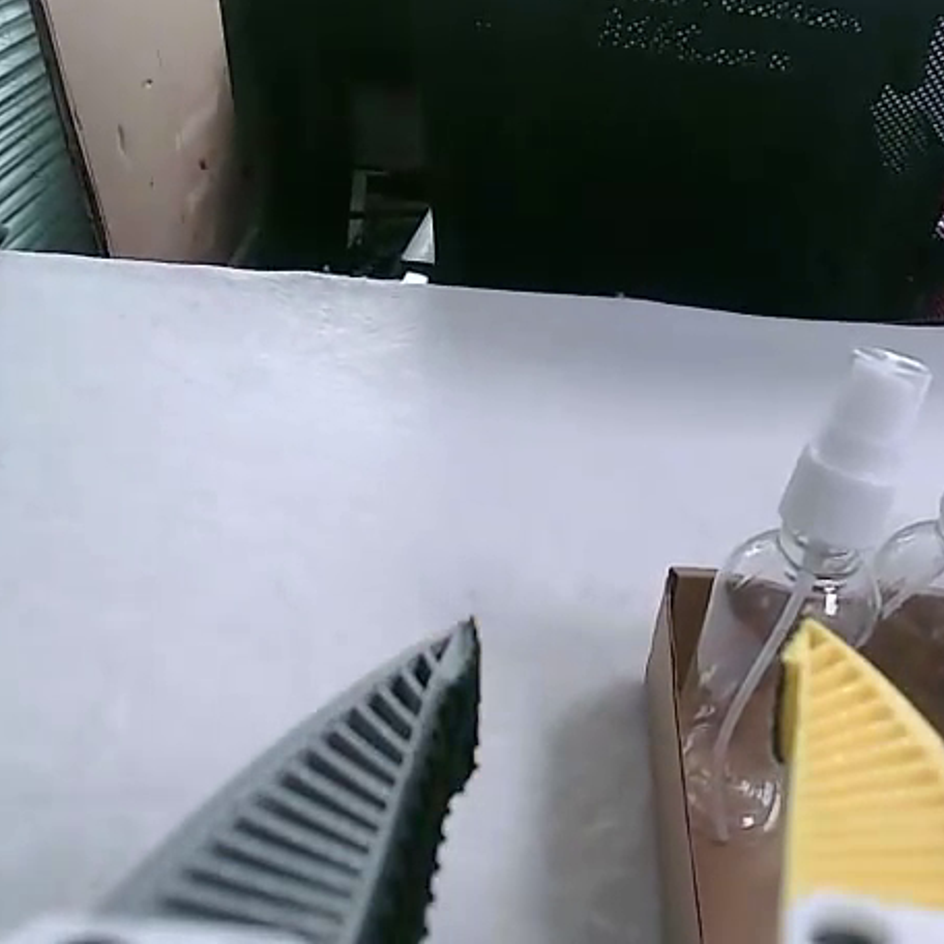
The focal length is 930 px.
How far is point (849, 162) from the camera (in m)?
0.56
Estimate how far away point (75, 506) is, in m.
0.37
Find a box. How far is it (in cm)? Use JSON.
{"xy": [721, 887], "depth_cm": 27.2}
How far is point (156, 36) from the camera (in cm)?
112.6
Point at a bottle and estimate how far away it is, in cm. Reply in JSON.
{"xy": [804, 570], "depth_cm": 21.9}
